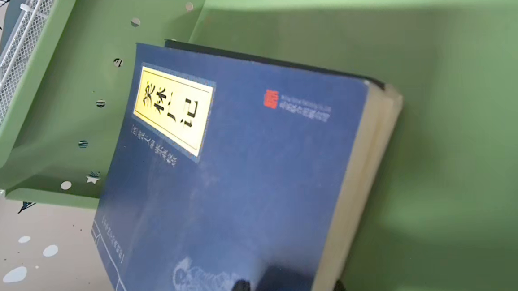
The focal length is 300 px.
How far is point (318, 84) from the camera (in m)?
0.089
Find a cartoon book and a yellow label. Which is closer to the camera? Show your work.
Cartoon book: at (252, 144), depth ≈ 10.6 cm
Yellow label: at (174, 101), depth ≈ 15.8 cm
Compare the depths: 10.6 < 15.8
Answer: cartoon book
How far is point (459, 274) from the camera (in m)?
0.082
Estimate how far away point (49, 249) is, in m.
0.583
